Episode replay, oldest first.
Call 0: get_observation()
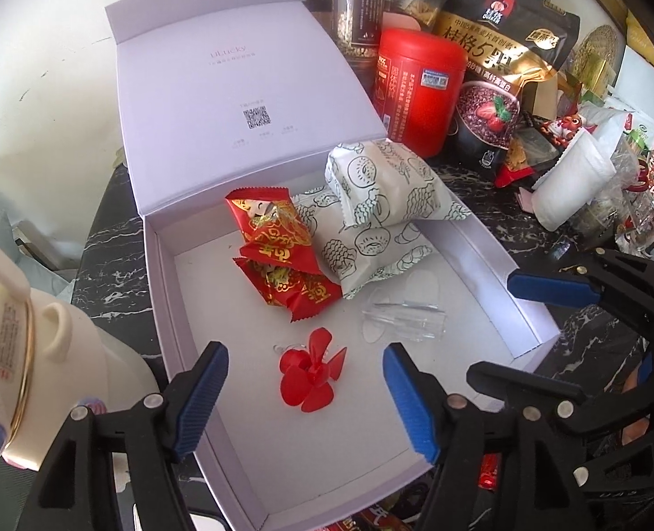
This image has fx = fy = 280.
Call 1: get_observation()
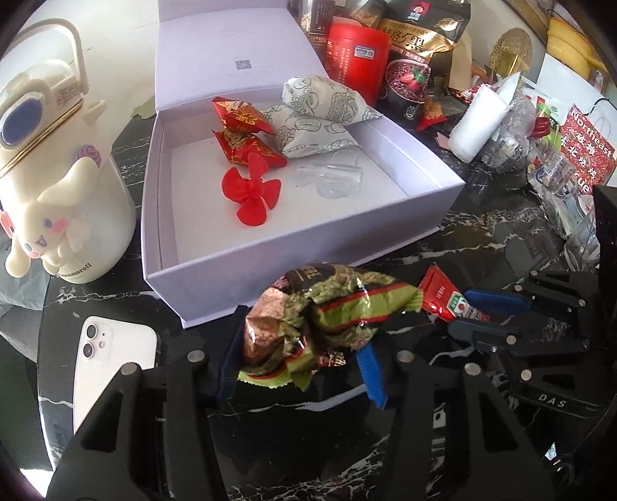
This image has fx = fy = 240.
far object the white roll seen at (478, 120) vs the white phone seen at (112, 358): the white roll
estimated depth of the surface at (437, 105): 32 centimeters
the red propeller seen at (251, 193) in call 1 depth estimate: 17 centimeters
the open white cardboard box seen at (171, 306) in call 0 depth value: 16 centimeters
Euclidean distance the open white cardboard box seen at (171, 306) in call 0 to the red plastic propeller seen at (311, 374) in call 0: 10 centimeters
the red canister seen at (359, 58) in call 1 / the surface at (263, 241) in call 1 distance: 34 centimeters
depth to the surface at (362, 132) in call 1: 25 centimeters
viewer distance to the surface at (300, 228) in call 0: 18 centimeters
